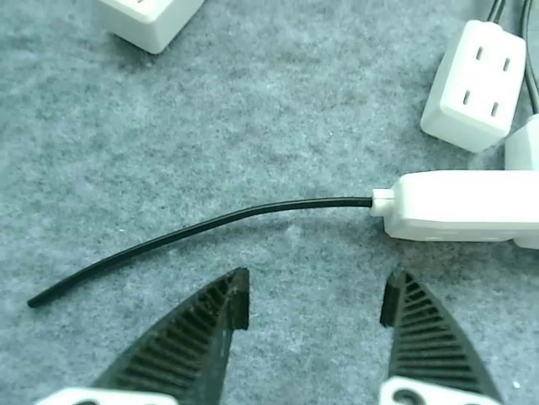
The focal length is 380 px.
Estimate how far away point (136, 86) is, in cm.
16.2
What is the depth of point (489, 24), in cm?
16.0
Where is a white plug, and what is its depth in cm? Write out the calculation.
Location: (468, 113)
Edge pixels: (458, 145), (498, 25)
Size in pixels = √((498 − 458)² + (145 − 25)²) = 126 px
Physical size ≈ 5.3 cm
Distance from the camera = focal length × physical size / size in pixels = 380 × 5.3 / 126 = 16.0 cm
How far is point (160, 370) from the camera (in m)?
0.080
